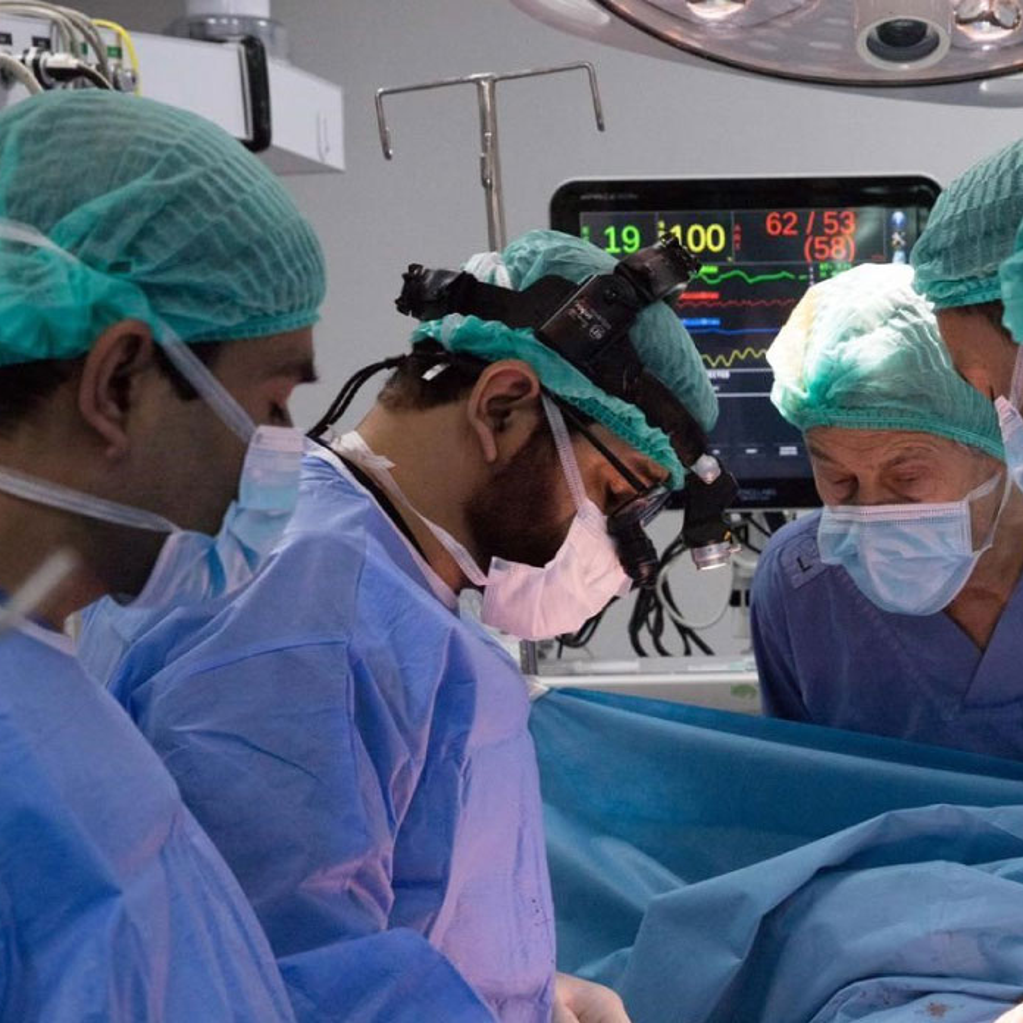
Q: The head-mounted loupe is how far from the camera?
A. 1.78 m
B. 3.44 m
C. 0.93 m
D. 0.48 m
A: A.
